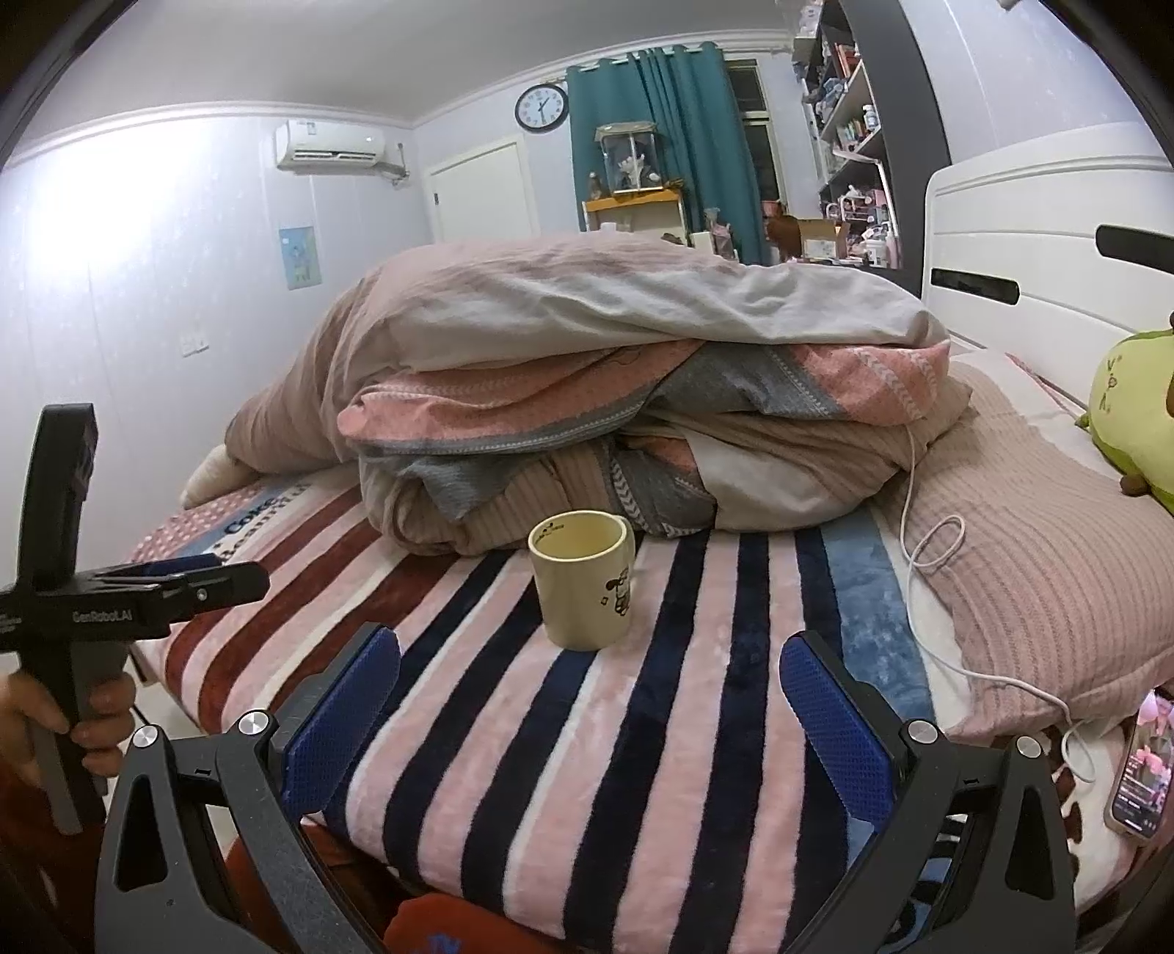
the cream mug width (real)	79 mm.
the cream mug max extent	123 mm.
the striped blanket seen at 629,796 z distance from camera	238 mm.
depth of the cream mug	345 mm.
